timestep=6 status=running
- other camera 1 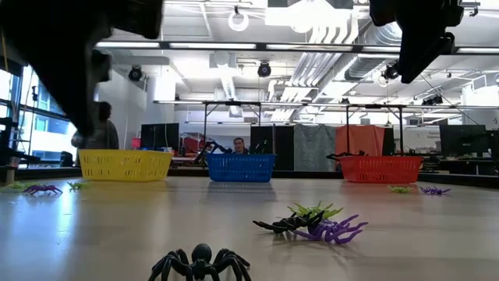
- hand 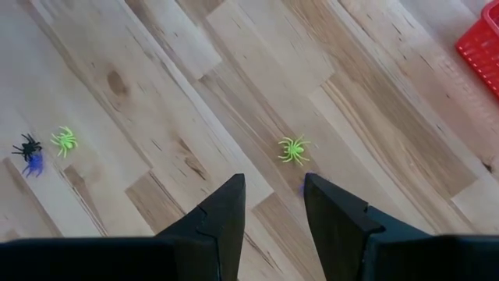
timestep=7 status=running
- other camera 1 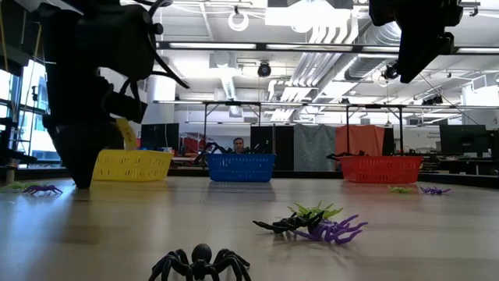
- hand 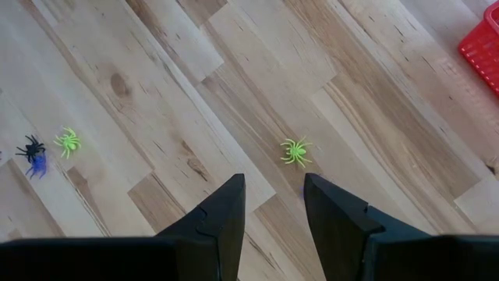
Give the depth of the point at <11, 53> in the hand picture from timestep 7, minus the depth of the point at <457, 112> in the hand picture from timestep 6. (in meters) 0.050
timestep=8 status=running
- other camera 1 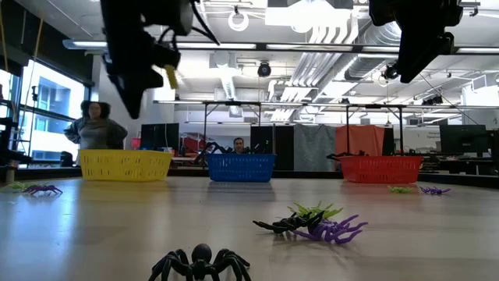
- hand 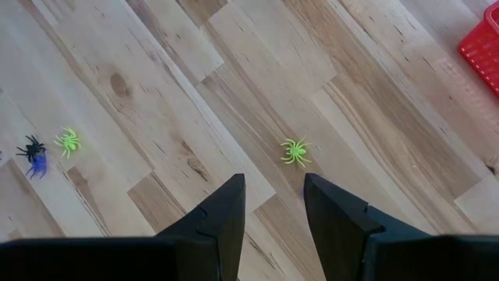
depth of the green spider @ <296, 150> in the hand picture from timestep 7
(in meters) 0.264
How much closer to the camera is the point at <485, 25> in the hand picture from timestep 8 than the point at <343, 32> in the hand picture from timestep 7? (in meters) 0.060
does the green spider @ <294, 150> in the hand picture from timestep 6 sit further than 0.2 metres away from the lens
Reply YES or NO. YES
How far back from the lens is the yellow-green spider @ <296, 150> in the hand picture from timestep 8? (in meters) 0.264
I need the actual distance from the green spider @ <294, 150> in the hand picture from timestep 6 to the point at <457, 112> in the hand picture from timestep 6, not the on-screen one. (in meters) 0.167
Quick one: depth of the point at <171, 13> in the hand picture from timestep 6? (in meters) 0.282
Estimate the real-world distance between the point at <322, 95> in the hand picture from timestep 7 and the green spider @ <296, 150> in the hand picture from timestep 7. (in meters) 0.064
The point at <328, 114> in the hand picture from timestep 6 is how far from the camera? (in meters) 0.263
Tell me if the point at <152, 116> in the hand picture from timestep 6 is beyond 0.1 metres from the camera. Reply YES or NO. YES
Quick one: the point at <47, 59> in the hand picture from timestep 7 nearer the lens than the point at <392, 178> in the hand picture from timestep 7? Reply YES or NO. NO
